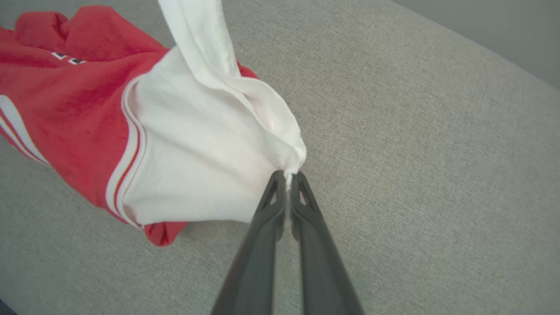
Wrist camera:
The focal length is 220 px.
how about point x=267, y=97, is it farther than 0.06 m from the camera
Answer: yes
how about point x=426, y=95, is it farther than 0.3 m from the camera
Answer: no
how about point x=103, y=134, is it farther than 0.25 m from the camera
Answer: no
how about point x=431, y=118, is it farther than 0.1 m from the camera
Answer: yes
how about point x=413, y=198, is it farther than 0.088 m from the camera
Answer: yes
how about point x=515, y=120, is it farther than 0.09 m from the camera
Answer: yes
